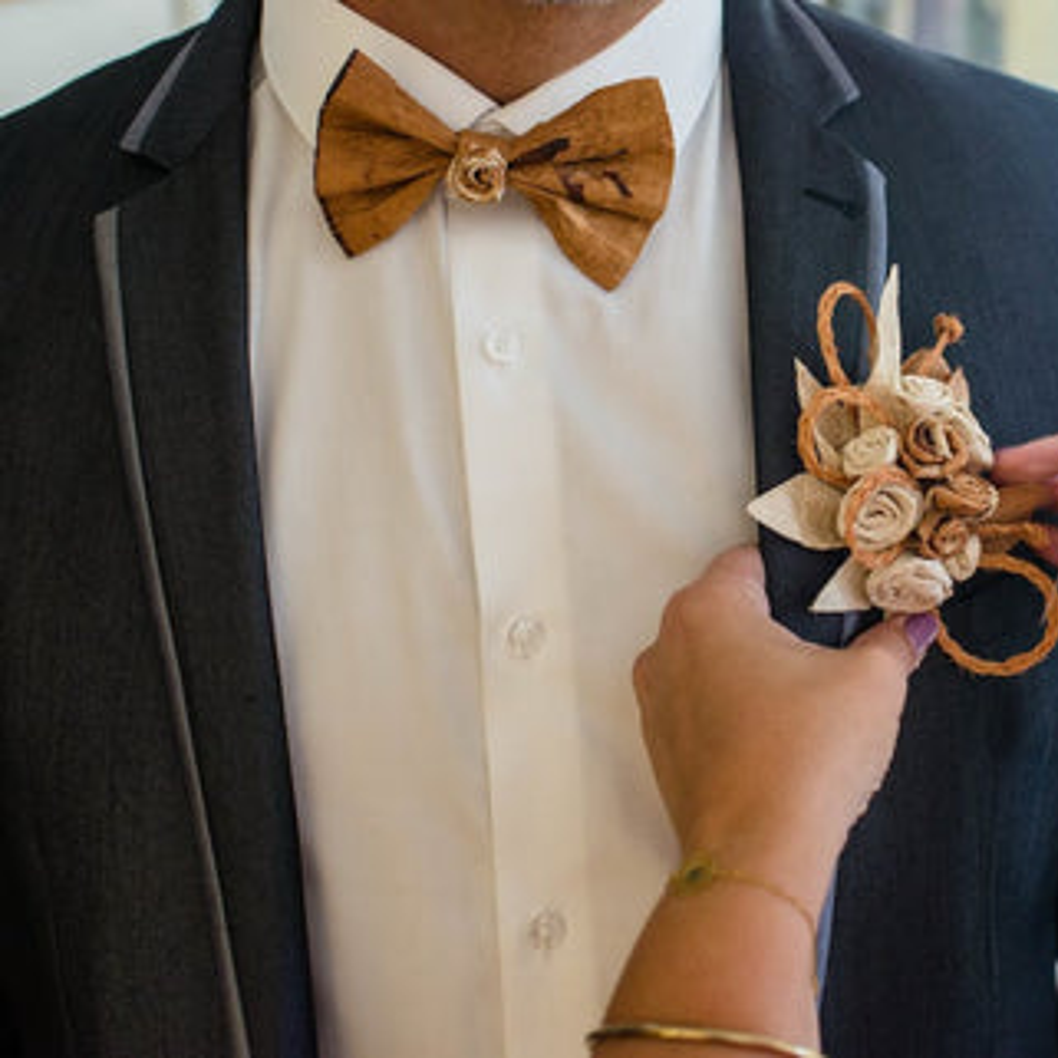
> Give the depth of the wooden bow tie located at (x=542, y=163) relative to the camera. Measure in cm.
69.8
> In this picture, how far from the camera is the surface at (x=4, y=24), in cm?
90.8
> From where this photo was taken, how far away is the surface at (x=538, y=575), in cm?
71.2
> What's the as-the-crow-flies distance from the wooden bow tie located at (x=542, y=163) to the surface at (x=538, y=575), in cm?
13.4
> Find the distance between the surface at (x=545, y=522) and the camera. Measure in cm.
71.4
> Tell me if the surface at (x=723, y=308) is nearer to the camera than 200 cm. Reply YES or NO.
YES
